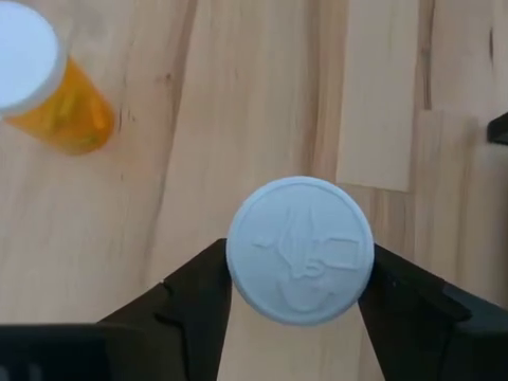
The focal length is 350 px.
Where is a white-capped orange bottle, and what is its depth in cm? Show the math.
Location: (6, 72)
Opposite edges: (8, 122), (48, 23)
Apparent size = √((48 - 8)² + (122 - 23)²) = 107 px
Physical size ≈ 4.1 cm
Distance = focal length · physical size / apparent size = 350 · 4.1 / 107 = 13.4 cm
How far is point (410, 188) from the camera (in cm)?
19.3
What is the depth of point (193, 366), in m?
0.07
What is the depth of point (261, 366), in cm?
17.2
